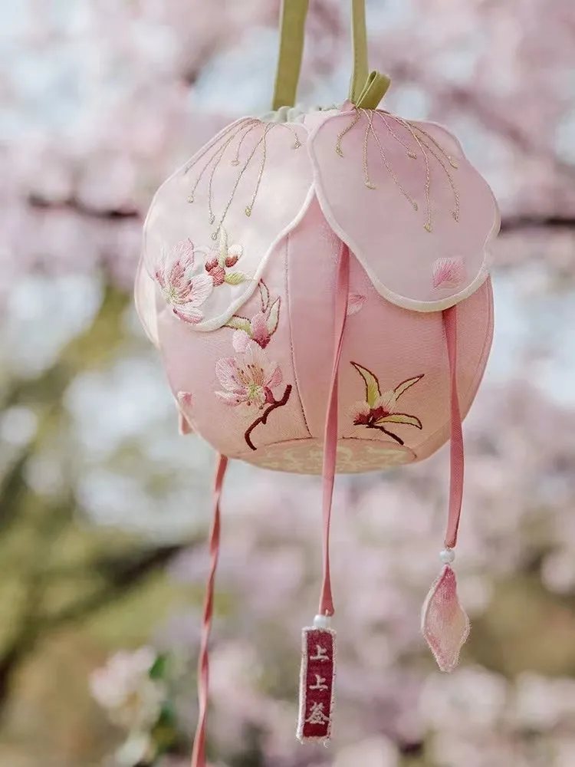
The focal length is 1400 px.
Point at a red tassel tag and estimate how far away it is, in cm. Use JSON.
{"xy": [317, 683], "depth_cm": 66.6}
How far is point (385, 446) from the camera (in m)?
0.72
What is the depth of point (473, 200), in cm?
71.3
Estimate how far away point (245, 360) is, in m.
0.69
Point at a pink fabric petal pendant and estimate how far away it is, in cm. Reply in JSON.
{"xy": [445, 620], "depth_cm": 69.3}
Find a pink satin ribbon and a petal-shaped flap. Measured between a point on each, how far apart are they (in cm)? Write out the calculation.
Pink satin ribbon: pixel (332, 430), depth ≈ 66.9 cm
Petal-shaped flap: pixel (226, 218), depth ≈ 69.4 cm
Offset across the image ≈ 11.6 cm
Depth offset = 69.4 - 66.9 = 2.5 cm
Total distance = sqrt(offset across the image^2 + depth offset^2) = sqrt(11.6^2 + 2.5^2) = 11.9 cm
